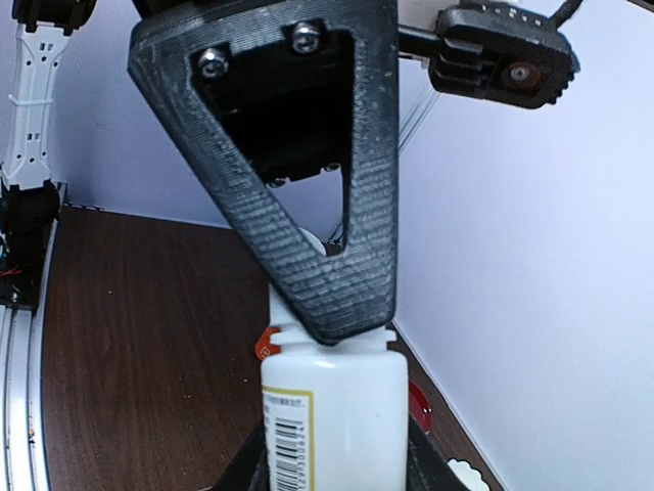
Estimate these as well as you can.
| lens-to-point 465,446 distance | 22.8in |
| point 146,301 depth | 19.0in |
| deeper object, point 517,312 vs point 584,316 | point 517,312 |
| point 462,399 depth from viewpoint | 26.0in |
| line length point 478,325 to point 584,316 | 8.8in |
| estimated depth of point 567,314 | 21.0in |
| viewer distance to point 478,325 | 26.3in |
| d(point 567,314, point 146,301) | 28.8in |
